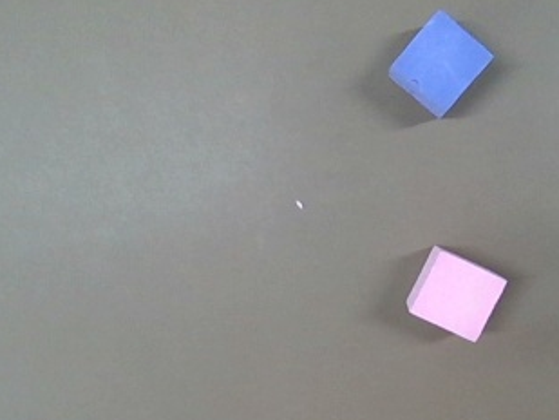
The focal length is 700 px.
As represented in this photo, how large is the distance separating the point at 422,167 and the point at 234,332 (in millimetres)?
234

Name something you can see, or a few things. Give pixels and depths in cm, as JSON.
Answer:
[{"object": "loose purple block", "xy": [440, 64], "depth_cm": 57.4}]

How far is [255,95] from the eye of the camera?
655 mm

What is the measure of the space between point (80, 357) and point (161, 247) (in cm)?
13.7

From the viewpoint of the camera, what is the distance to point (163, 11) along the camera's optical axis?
663 millimetres

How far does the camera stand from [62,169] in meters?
0.681

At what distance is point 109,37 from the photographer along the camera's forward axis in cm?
67.0

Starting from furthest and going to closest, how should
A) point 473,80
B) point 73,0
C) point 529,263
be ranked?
1. point 73,0
2. point 529,263
3. point 473,80

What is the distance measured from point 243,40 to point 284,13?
0.044 metres

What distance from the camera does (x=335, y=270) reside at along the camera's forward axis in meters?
0.652

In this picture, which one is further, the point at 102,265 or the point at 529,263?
the point at 102,265

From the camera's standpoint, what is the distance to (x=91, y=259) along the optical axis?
68.2 centimetres

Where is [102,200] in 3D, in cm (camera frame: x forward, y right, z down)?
(67.8, -16.5, -0.8)

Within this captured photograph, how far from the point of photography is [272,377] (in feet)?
2.180

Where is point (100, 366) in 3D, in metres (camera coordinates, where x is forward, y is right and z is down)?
(0.685, -0.174, 0.153)

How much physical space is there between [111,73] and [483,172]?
1.157 feet

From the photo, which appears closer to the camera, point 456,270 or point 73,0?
point 456,270

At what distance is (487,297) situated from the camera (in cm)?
57.6
